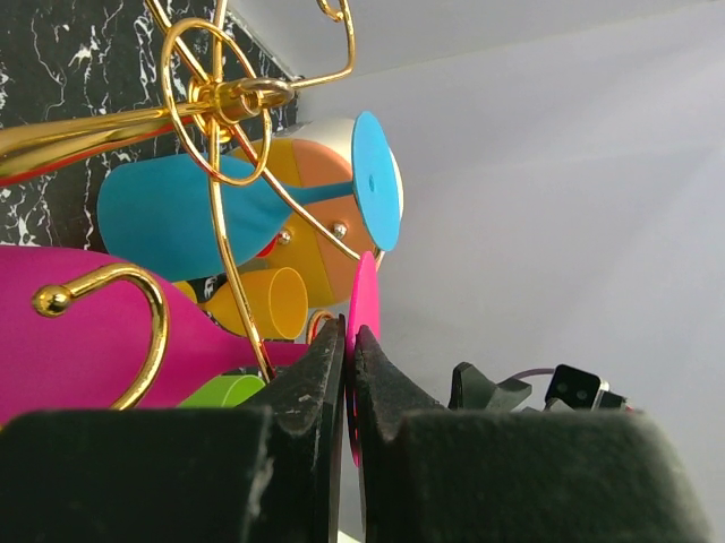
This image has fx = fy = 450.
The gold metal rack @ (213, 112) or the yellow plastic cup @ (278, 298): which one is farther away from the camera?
the yellow plastic cup
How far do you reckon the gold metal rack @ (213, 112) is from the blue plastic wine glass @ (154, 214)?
12.4 cm
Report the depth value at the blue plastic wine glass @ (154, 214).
25.4 cm
